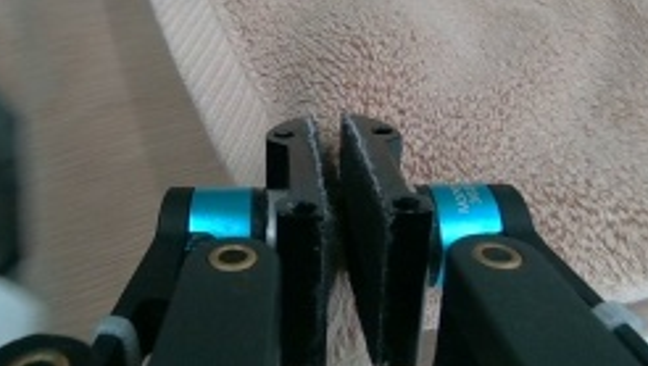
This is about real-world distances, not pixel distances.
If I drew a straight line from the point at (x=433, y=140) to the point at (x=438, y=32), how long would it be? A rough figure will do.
4 cm
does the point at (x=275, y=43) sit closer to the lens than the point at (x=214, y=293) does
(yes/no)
No
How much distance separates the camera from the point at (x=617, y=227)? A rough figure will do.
15 cm
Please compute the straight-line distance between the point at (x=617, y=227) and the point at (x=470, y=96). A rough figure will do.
5 cm
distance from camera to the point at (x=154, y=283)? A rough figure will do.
7 cm
